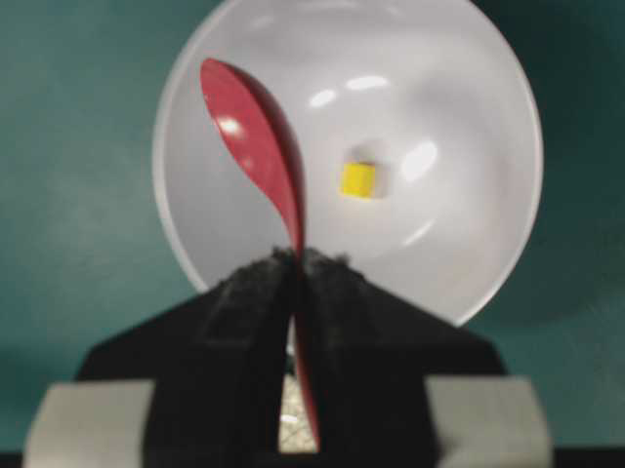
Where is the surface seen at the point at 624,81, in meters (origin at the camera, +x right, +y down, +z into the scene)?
(0.135, -0.070, 0.271)

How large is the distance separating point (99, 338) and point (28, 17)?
0.190 m

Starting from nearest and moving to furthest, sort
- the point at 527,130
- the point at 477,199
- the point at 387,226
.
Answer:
1. the point at 527,130
2. the point at 477,199
3. the point at 387,226

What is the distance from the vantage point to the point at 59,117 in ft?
1.190

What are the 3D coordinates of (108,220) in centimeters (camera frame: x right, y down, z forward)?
(-11.3, -1.3, 35.9)

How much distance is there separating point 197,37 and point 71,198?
0.146 meters

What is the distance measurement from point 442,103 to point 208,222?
117 mm

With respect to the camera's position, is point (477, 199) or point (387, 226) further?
point (387, 226)

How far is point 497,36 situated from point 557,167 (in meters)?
0.087

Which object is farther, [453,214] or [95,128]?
[95,128]

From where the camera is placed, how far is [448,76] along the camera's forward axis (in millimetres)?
265

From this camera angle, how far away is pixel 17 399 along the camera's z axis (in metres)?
0.395

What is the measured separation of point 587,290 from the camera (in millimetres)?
285

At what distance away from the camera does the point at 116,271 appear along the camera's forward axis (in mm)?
361

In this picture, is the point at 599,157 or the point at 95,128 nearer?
the point at 599,157

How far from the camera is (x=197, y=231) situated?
28.3cm

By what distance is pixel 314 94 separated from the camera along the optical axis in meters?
0.300

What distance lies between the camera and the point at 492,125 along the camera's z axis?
0.819 feet

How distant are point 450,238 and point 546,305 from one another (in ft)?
0.199

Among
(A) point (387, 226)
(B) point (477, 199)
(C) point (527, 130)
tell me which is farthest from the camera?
(A) point (387, 226)

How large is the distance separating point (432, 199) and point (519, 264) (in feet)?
0.168

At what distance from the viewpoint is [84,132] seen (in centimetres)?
35.8

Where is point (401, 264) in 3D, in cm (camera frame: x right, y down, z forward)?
(4.2, 0.9, 28.5)
